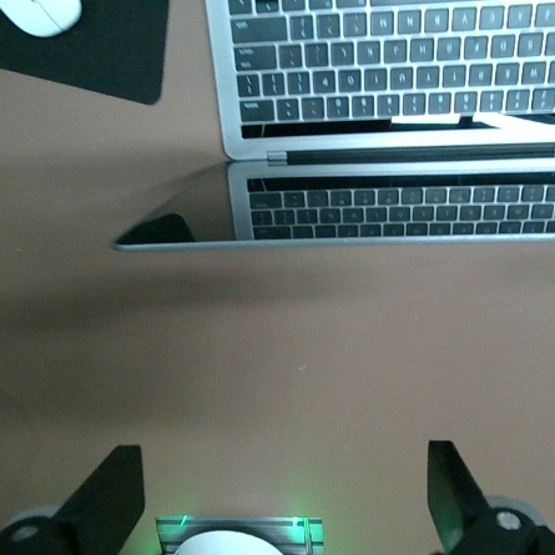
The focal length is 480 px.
is the laptop seen at (440,102) left of the jaws
Answer: No.
How far must I push the gripper forward so the fingertips line up with the laptop seen at (440,102)?
Answer: 0.208 meters.
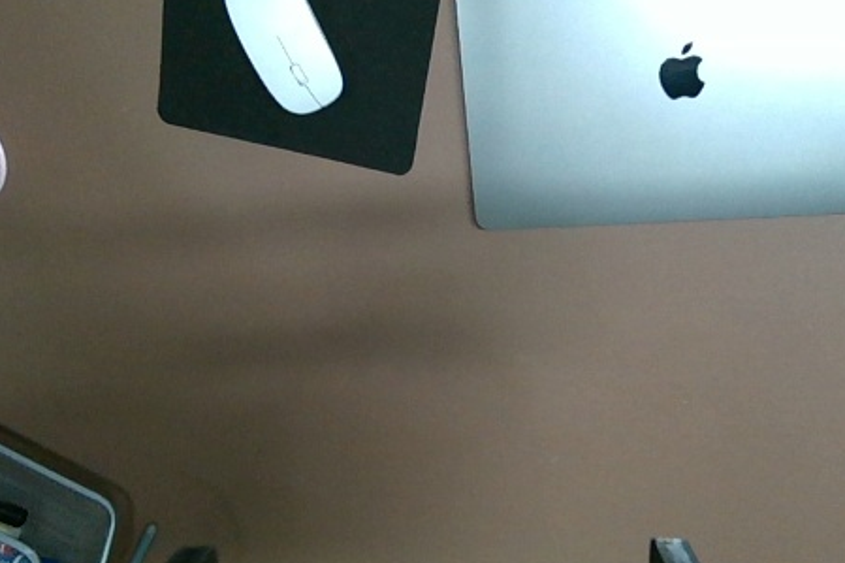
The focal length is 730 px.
is the silver-grey laptop left of the jaws
Answer: No.
How far must I push the gripper forward so the fingertips line up with the silver-grey laptop?
Answer: 0.351 meters.
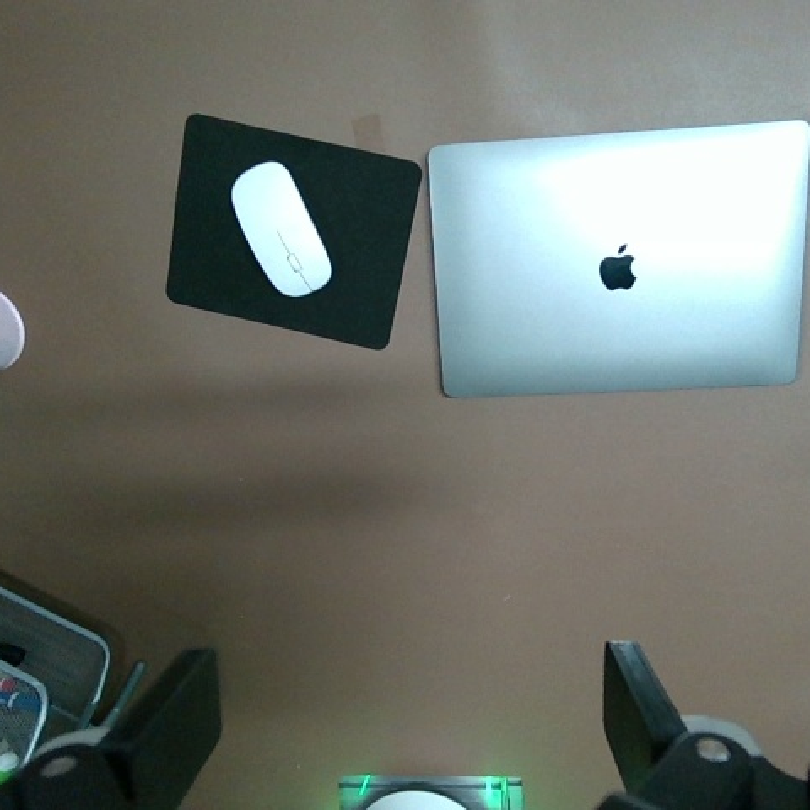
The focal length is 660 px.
is the silver-grey laptop left of the jaws
Answer: No.
How far must I push the gripper forward so the fingertips line up with the silver-grey laptop?
Answer: 0.393 meters.
